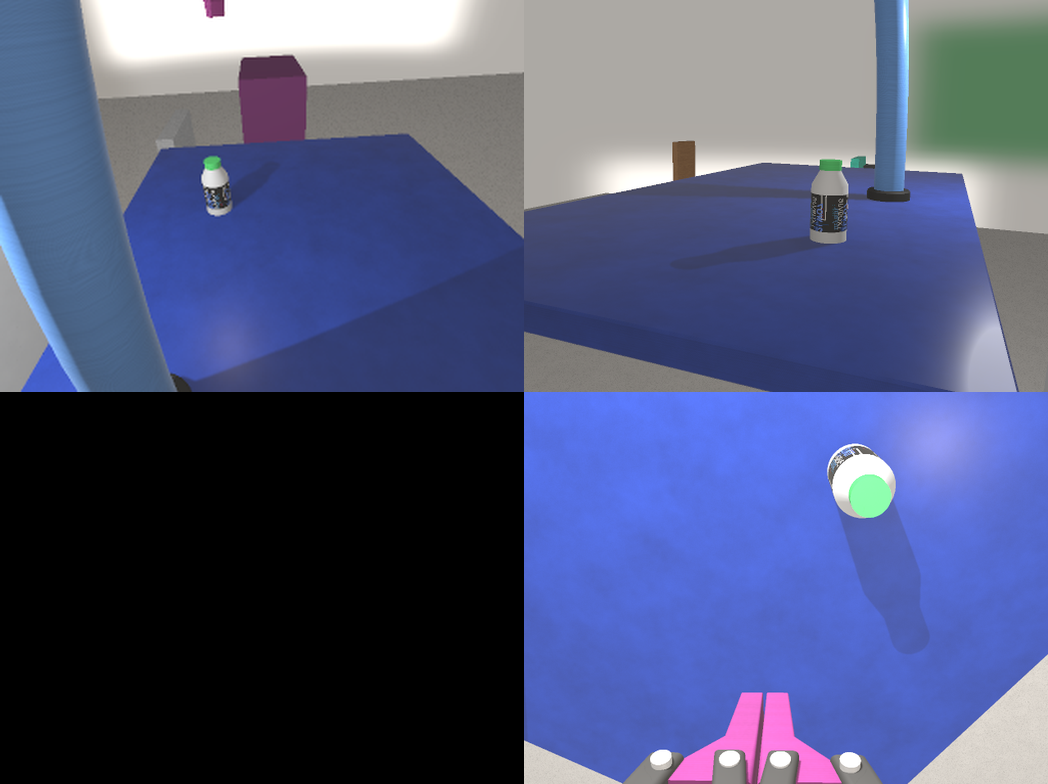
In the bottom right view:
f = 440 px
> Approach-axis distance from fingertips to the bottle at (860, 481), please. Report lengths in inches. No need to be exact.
9 inches ahead.
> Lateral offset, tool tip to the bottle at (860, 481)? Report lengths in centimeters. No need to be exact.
5 centimeters right to line up with the bottle at (860, 481).
